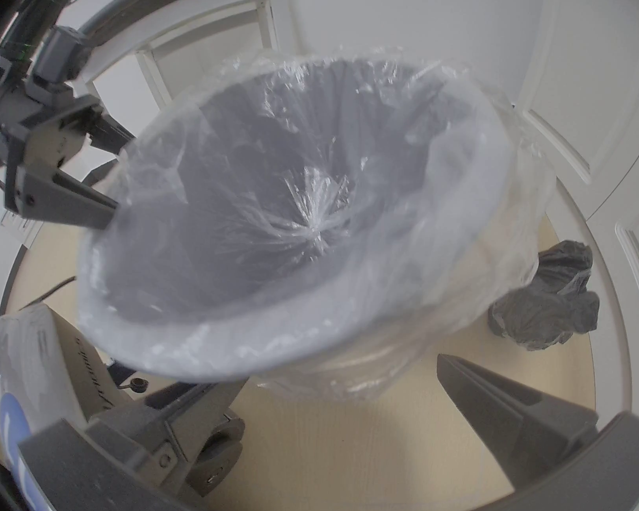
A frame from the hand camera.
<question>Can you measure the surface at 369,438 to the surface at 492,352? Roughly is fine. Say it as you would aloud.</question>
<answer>twenty centimetres</answer>
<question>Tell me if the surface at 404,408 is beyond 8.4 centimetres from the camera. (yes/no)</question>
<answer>yes</answer>
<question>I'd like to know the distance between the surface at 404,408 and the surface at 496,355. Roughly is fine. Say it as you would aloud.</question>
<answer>fifteen centimetres</answer>
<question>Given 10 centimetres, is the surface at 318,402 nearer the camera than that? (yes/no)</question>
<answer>no</answer>
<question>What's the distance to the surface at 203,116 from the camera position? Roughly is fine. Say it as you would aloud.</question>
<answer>thirteen centimetres</answer>
